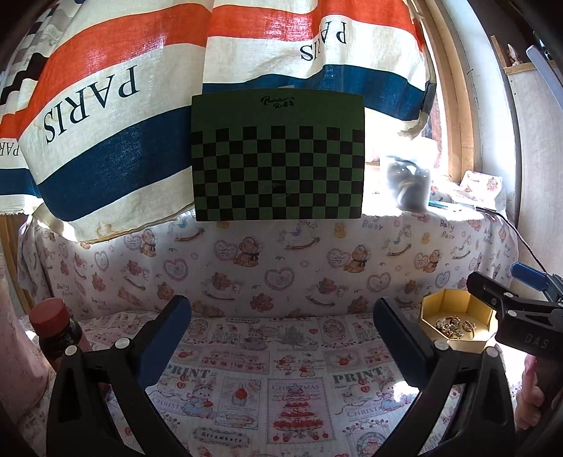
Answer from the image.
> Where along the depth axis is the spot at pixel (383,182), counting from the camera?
Roughly 279mm from the viewpoint.
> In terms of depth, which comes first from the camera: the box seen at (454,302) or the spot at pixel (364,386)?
It looks like the spot at pixel (364,386) is nearer.
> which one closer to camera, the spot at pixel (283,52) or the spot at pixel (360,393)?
Looks like the spot at pixel (360,393).
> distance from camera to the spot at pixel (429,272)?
Depth: 266mm.
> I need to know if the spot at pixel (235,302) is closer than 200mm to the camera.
no
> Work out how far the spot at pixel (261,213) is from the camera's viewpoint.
Estimated at 211mm.
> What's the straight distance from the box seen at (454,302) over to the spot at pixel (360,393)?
I'd say 205mm.
